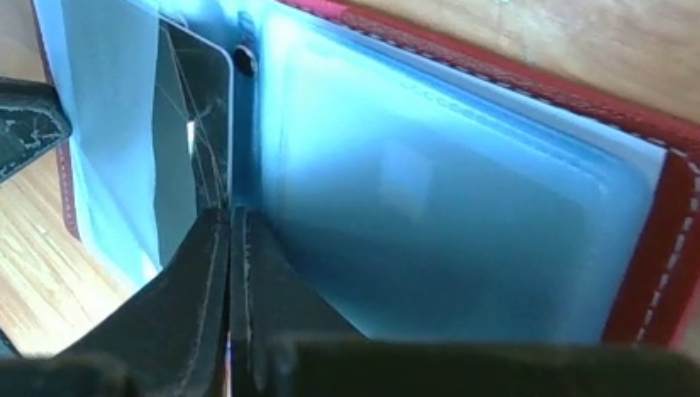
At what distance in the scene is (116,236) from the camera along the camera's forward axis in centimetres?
19.3

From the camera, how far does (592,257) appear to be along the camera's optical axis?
4.00 inches

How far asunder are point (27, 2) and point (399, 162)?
0.129 meters

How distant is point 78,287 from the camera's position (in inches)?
9.57

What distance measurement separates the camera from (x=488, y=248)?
0.111 meters

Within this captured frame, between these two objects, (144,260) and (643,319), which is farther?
(144,260)

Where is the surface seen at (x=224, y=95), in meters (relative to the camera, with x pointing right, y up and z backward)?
(-0.023, 0.019, -0.131)

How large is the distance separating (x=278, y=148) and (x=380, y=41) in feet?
0.099

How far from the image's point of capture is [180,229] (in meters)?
0.161

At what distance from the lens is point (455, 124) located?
106 millimetres

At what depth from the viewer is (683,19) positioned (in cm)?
8.6

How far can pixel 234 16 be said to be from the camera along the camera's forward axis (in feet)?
0.415

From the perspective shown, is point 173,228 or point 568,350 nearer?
point 568,350

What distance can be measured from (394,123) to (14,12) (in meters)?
0.138

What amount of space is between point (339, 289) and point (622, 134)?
0.196 feet

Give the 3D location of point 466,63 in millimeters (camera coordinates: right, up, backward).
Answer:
(16, 19, -106)

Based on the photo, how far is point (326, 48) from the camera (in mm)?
115

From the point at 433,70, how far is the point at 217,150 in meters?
0.049

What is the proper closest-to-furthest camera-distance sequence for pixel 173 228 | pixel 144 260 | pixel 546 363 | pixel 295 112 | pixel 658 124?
pixel 546 363, pixel 658 124, pixel 295 112, pixel 173 228, pixel 144 260

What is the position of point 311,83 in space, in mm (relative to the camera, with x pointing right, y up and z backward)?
(-7, 19, -120)

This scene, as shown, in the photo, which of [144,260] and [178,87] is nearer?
[178,87]

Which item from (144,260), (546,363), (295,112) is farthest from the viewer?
(144,260)
